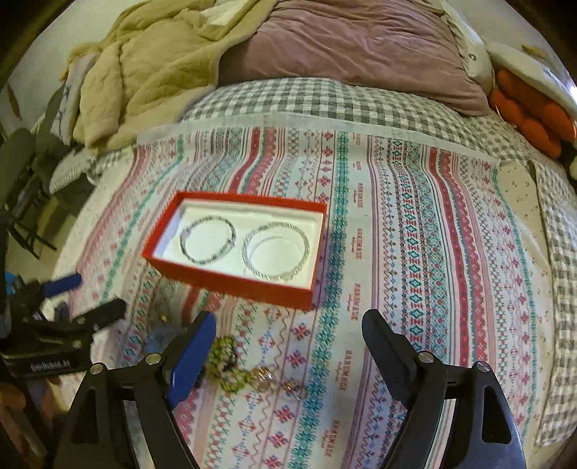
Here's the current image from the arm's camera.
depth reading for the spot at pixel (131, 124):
407mm
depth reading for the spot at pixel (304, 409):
168mm
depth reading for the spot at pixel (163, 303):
226mm
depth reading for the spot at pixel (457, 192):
263mm
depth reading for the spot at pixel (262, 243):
217mm
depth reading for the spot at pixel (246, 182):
302mm
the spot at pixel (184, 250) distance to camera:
217mm
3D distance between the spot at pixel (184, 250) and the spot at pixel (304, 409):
198mm
